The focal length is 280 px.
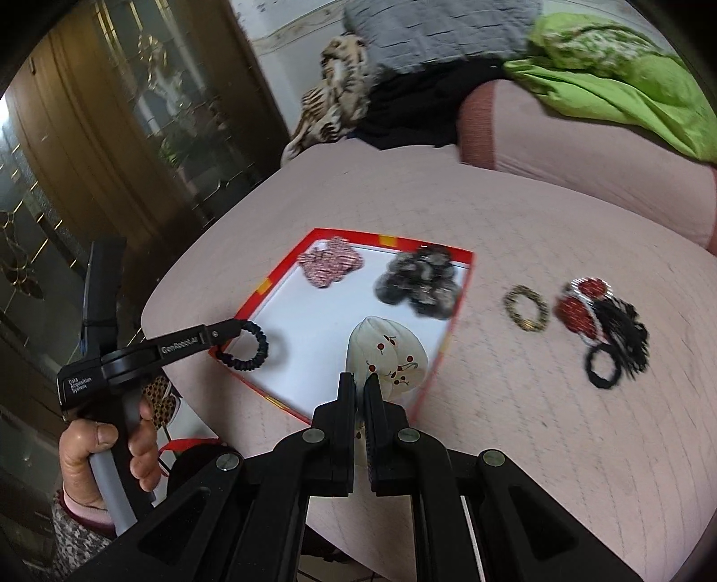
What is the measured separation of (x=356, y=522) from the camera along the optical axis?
0.645 feet

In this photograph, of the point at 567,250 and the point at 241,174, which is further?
the point at 241,174

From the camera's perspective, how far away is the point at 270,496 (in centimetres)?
5.2

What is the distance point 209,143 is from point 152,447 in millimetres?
1126

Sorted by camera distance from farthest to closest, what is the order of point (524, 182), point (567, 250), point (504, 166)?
point (504, 166) → point (524, 182) → point (567, 250)

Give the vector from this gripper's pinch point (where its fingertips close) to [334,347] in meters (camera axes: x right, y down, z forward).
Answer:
(-0.023, 0.007, 0.183)

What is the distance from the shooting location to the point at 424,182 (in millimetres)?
512

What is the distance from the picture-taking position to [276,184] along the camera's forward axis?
2.345 ft

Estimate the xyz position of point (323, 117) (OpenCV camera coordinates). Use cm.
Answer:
(-9.8, -60.8, 71.7)

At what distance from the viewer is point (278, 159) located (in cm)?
111.1

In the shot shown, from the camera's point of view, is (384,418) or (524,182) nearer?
(384,418)

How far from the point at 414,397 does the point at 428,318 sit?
0.09 metres

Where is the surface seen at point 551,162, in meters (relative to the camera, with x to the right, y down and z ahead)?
(0.425, -0.317, 0.415)

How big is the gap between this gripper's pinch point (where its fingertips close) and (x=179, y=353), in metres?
0.11

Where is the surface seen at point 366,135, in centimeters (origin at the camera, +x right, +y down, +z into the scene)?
(3.6, -51.8, 70.5)

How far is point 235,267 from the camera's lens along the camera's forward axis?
48.8 centimetres

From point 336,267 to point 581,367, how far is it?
0.33 meters

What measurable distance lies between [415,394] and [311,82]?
50.34 inches

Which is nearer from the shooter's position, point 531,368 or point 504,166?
point 531,368

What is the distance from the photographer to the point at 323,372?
295 millimetres

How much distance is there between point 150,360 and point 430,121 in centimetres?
76.4

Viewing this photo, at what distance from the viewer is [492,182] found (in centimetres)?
47.1

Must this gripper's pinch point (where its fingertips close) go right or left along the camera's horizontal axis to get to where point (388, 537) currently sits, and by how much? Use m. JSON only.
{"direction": "right", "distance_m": 0.029}

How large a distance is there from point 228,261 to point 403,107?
590 millimetres

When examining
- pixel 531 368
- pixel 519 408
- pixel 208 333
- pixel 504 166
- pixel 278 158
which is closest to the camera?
pixel 208 333

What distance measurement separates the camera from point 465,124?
0.51 meters

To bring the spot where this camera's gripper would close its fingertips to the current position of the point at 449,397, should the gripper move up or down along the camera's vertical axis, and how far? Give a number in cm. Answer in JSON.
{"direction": "down", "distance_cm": 5.0}
